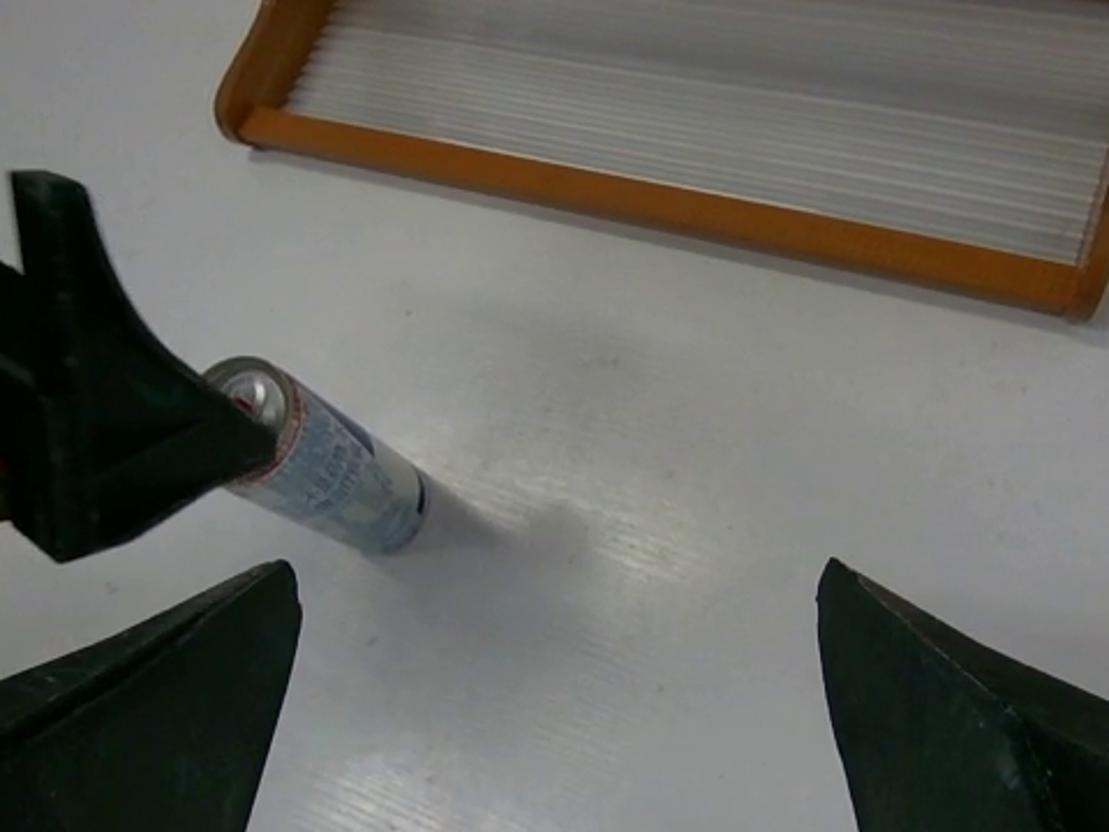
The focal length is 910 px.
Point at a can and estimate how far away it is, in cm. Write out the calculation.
Location: (331, 479)
Edges: (269, 510), (340, 413)
Apparent size = √((340 - 269)² + (510 - 413)²) = 120 px
Physical size ≈ 4.9 cm
Depth = focal length · physical size / apparent size = 910 · 4.9 / 120 = 37.2 cm
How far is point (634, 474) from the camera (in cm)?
44.2
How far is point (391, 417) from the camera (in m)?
0.49
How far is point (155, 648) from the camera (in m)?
0.10
